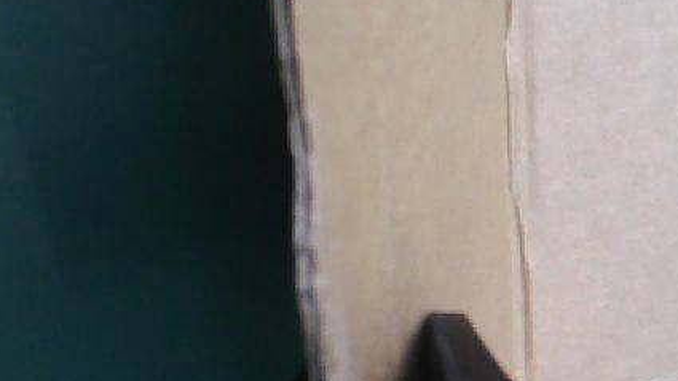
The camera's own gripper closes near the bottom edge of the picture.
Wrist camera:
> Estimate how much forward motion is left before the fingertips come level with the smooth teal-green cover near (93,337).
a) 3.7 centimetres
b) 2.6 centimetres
a) 3.7 centimetres
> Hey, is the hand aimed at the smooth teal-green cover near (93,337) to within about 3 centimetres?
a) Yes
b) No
b) No
